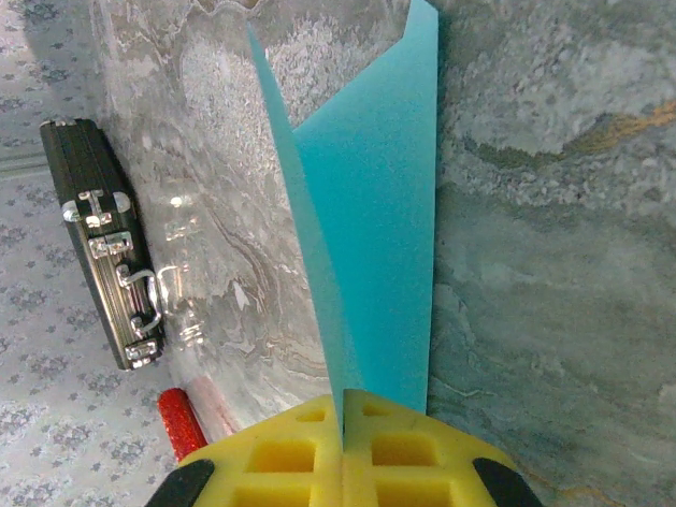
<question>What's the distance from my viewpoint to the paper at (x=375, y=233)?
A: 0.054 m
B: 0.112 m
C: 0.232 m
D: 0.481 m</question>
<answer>B</answer>
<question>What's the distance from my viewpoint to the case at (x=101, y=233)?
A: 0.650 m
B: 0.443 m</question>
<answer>B</answer>
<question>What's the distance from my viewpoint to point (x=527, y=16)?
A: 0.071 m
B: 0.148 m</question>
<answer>A</answer>
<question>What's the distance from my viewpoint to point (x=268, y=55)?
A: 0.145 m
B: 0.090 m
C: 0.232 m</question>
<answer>A</answer>
